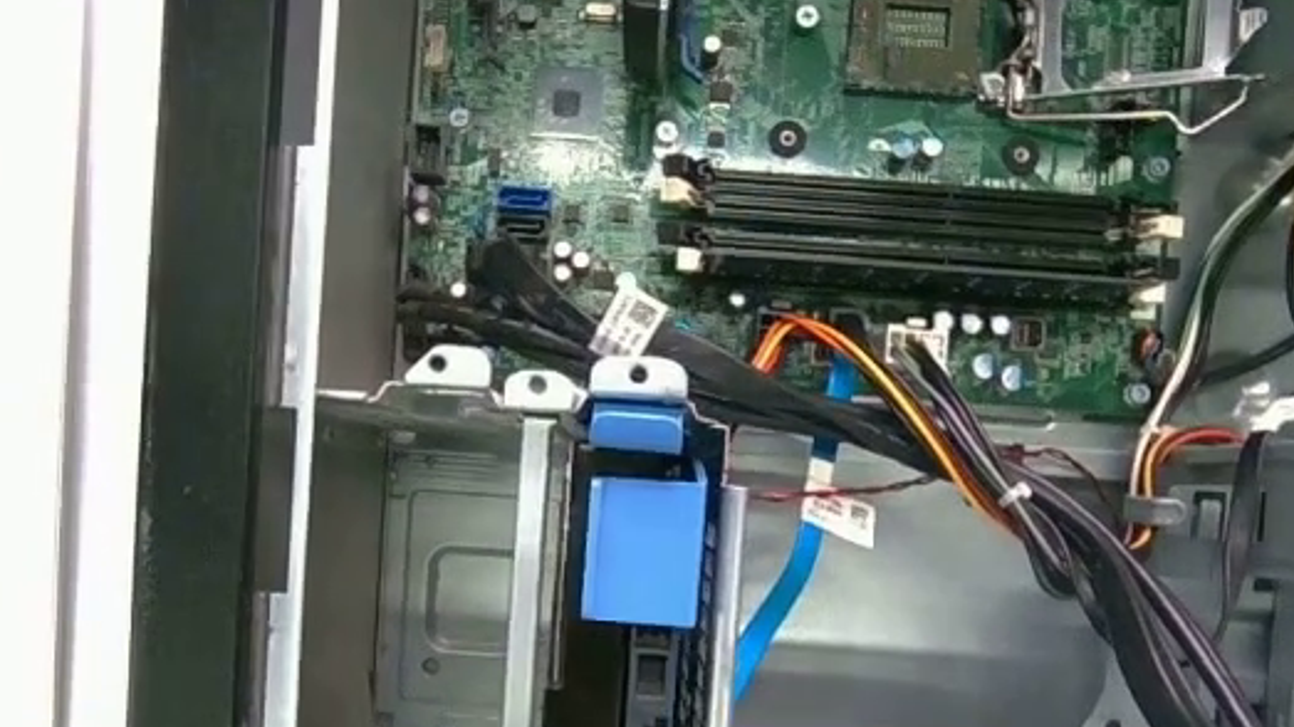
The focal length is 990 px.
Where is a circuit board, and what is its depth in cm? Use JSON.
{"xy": [773, 82], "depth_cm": 31.4}
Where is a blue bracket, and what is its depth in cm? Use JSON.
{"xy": [647, 525], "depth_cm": 17.8}
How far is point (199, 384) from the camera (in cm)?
16.2
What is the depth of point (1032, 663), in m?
0.336
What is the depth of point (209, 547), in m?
0.163
